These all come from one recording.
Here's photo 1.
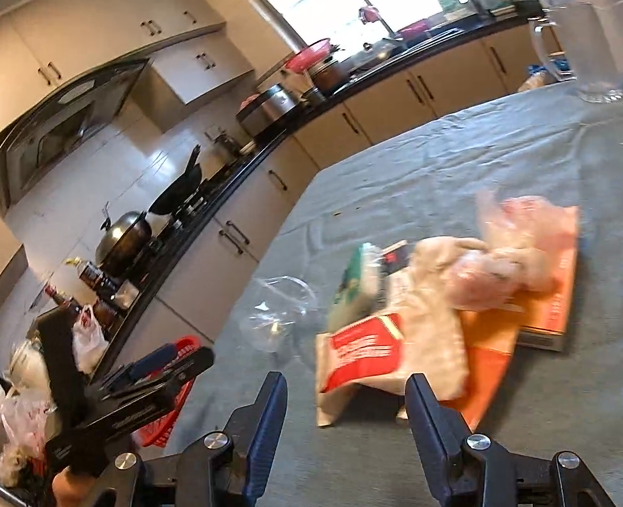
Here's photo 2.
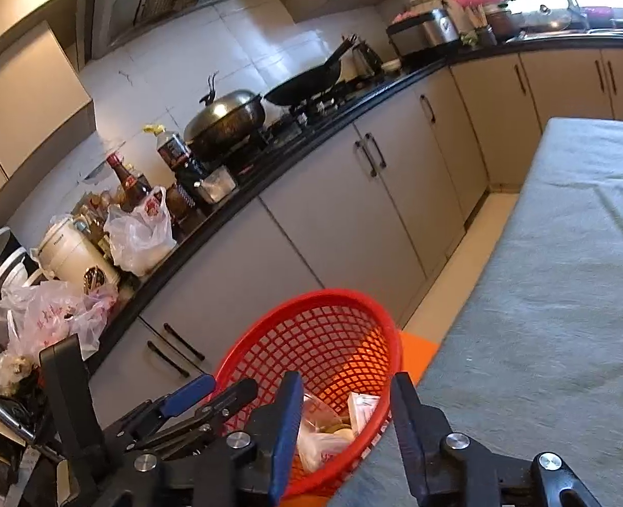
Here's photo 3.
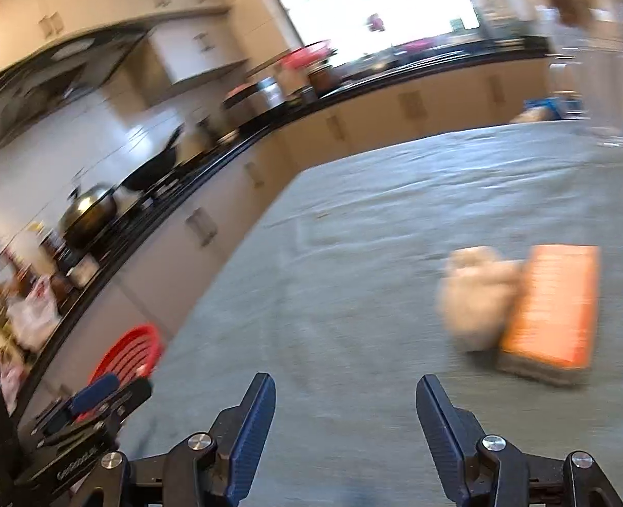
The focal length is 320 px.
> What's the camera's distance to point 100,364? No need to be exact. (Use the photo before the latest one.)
0.5 m
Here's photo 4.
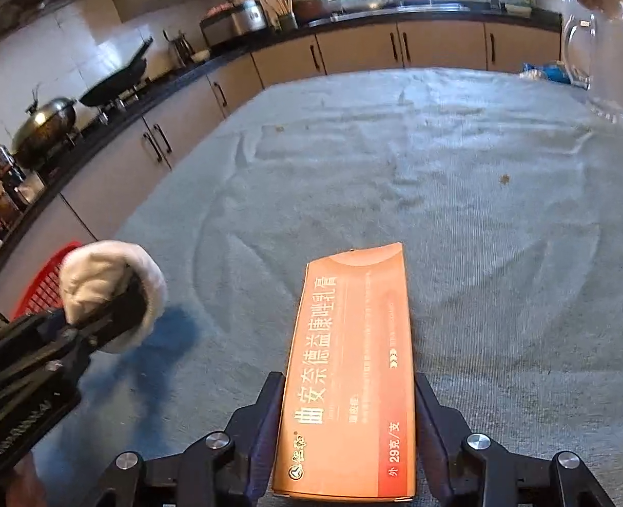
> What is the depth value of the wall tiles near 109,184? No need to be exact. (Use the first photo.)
1.4 m
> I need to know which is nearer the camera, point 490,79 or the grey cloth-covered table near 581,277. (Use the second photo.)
The grey cloth-covered table near 581,277
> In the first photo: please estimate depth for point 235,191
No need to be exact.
1.3 m
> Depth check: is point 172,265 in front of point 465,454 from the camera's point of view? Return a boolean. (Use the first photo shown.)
False
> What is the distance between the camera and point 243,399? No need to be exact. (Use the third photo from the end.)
0.2 m
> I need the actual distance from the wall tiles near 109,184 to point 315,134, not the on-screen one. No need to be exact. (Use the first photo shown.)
1.1 m
